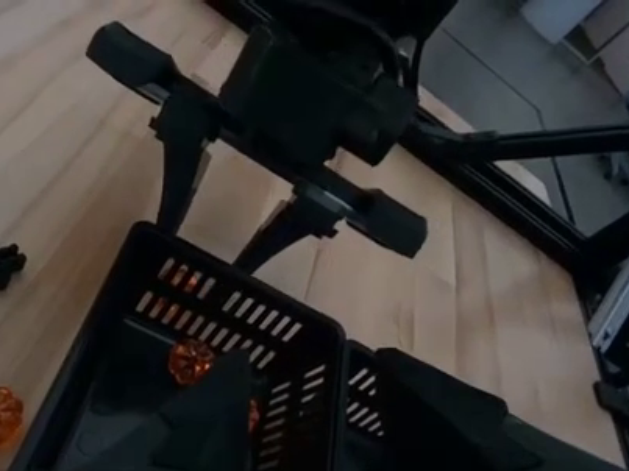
Q: Which of the gripper's sides, left or right, faces the small translucent orange trinket at pixel (189, 359) from the wrist camera's view?
A: left
Q: Drag the black basket at pixel (175, 297) horizontally toward the nearest side edge of the frame. Which of its sides is at the back, left or right?
A: right
